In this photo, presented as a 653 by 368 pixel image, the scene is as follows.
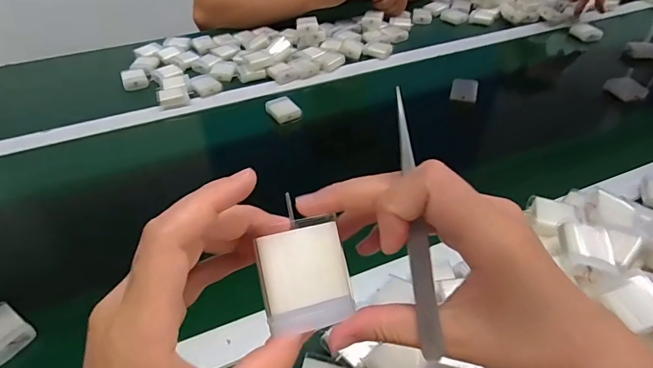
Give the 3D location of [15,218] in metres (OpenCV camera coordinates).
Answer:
(-1.180, 0.132, 1.515)

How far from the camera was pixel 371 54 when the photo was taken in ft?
2.692

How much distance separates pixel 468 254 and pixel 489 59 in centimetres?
100.1

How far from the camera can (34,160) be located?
1499 mm

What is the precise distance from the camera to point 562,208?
443 millimetres

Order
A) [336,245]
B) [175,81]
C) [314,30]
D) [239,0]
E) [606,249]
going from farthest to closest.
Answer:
1. [239,0]
2. [314,30]
3. [175,81]
4. [606,249]
5. [336,245]

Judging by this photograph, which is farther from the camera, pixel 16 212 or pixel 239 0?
pixel 16 212

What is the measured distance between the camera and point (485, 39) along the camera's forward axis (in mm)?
966

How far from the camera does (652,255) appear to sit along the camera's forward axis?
16.12 inches

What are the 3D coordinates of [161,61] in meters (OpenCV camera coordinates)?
(-0.321, -0.237, 0.798)

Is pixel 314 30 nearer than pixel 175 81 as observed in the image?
No

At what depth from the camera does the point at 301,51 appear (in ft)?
2.636

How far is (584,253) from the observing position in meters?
0.374

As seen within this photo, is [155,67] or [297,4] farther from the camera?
[297,4]

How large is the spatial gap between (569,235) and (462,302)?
0.261 meters

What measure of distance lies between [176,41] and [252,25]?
0.200 metres

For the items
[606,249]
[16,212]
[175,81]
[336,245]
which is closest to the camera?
[336,245]

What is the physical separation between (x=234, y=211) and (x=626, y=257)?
37.3 cm

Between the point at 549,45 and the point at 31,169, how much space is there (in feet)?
5.610

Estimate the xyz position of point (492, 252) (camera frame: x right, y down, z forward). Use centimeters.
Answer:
(6.5, 2.7, 16.7)

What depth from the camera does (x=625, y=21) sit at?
1.053 metres

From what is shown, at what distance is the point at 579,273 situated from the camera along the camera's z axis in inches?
14.56

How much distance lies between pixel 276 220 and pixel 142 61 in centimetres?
73.0
